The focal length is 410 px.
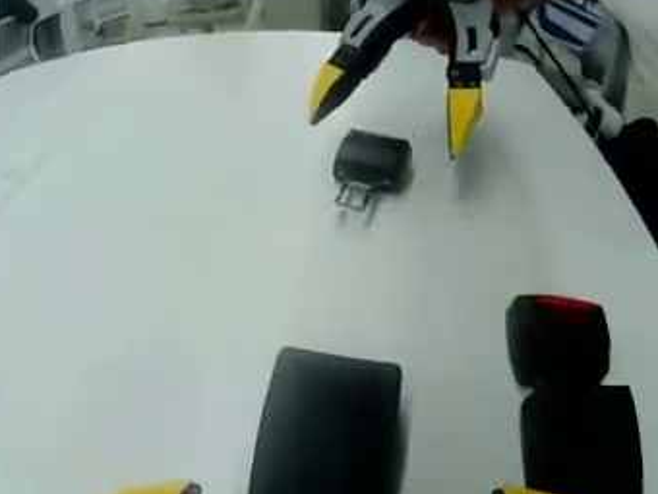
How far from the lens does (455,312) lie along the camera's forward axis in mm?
207

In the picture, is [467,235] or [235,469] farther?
[467,235]

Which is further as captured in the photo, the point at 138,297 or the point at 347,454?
the point at 138,297

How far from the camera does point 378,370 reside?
14.9cm

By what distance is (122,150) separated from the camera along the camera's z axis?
33.8cm

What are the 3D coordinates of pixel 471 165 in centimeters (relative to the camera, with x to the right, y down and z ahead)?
(11.7, -6.9, 32.2)

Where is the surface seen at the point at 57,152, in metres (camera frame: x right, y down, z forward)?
(-0.279, -0.106, 0.349)

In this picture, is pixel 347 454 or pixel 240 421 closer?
pixel 347 454

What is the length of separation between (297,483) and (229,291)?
0.118m

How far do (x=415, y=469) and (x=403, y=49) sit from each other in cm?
60.5

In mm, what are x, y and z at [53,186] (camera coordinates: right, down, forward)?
(-240, -59, 298)

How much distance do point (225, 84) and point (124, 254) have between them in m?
0.294

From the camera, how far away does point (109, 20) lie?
3.582 m

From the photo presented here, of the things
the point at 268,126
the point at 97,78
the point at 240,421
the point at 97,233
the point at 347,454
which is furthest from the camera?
the point at 97,78

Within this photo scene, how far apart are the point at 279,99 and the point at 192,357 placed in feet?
1.005

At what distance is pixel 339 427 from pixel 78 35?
4881mm

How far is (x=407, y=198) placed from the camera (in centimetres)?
28.1

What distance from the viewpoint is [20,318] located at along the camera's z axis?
0.632 feet

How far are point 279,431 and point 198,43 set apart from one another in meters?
0.691

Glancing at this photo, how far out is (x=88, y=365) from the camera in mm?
175

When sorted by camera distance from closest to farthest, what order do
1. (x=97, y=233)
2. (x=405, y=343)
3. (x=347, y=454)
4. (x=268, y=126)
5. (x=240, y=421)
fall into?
1. (x=347, y=454)
2. (x=240, y=421)
3. (x=405, y=343)
4. (x=97, y=233)
5. (x=268, y=126)

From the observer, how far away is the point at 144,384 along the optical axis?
170 mm

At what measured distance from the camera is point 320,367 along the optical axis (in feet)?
0.487
